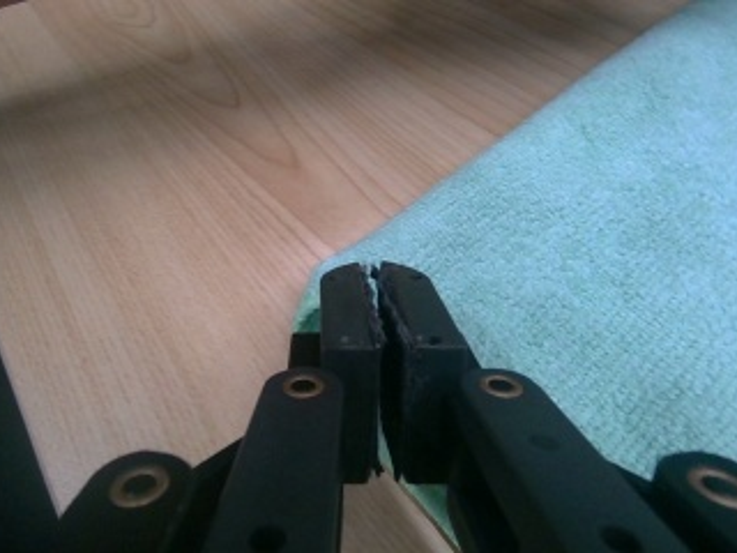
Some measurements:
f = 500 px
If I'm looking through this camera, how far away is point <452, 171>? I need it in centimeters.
About 15.1 cm
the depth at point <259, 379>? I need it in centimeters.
About 12.0 cm
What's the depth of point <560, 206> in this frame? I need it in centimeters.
About 12.8 cm
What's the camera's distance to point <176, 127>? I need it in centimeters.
About 17.2 cm
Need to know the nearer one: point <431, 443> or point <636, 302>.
Point <431, 443>
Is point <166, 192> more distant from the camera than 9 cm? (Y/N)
Y
